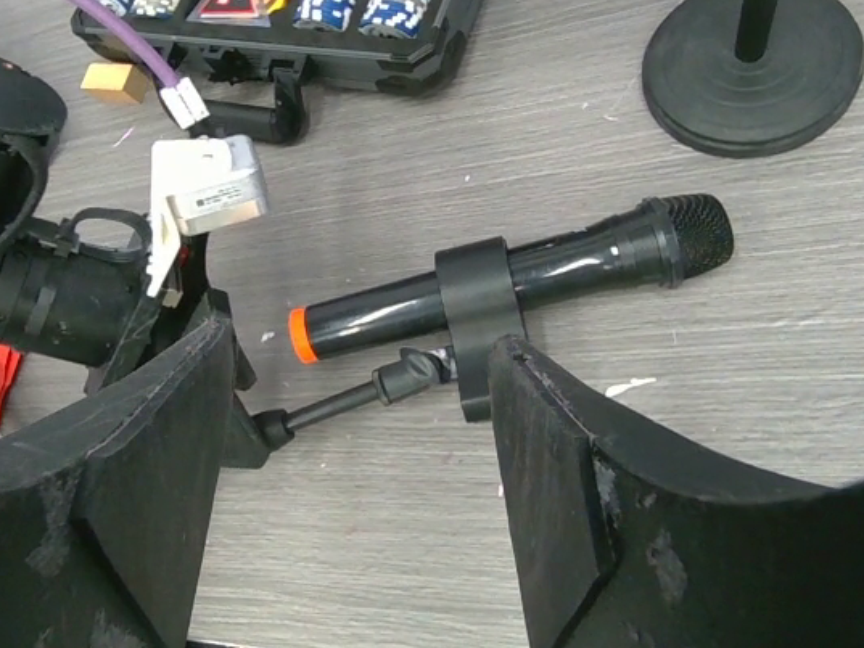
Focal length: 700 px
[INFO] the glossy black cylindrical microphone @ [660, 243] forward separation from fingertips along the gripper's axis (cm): 15.3
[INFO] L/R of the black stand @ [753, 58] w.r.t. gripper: right
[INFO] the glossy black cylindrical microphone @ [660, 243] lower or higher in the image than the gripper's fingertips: higher
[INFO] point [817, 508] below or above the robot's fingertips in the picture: below
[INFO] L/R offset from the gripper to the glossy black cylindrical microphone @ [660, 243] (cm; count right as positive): 14.9
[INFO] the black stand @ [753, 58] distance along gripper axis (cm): 25.6
